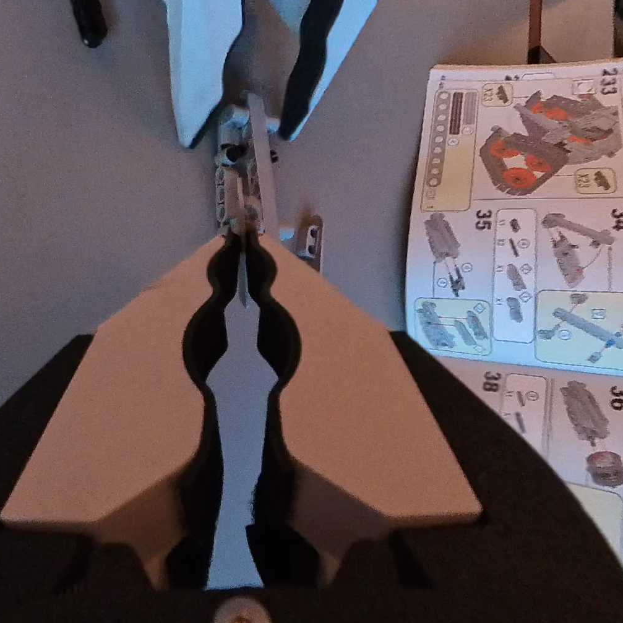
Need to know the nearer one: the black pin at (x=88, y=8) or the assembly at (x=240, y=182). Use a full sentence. Looking at the black pin at (x=88, y=8) and the assembly at (x=240, y=182), the camera sits closer to the black pin.
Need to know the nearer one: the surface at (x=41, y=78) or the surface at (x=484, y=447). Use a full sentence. Looking at the surface at (x=41, y=78) and the surface at (x=484, y=447), the camera sits closer to the surface at (x=484, y=447).
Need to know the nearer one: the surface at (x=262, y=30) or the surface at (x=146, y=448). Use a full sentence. Looking at the surface at (x=262, y=30) and the surface at (x=146, y=448), the camera sits closer to the surface at (x=146, y=448).
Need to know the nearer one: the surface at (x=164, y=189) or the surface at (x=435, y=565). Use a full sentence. Looking at the surface at (x=164, y=189) and the surface at (x=435, y=565), the camera sits closer to the surface at (x=435, y=565).
